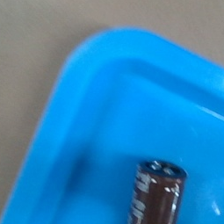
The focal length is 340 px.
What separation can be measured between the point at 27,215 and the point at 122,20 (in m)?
0.124

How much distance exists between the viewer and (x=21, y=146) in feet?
0.725

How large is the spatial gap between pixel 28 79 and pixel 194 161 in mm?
114

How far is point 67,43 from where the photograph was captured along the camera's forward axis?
0.209 metres

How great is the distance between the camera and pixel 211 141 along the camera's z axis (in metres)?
0.208

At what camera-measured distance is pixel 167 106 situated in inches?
8.14

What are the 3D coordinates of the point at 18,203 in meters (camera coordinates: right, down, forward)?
(-0.052, 0.051, 0.191)

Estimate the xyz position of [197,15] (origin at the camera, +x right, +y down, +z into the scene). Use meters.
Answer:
(0.050, -0.056, 0.200)

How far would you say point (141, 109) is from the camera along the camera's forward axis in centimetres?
20.8

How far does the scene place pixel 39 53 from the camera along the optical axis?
21.1 cm

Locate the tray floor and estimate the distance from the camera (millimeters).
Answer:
(80, 144), 208 millimeters

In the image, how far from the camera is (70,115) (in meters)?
0.182

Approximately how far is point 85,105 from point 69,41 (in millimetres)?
45

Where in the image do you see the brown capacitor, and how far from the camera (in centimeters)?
[154,214], 18.7 centimeters

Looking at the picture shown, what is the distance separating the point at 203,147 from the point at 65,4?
0.389 ft

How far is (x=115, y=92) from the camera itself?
0.205 metres
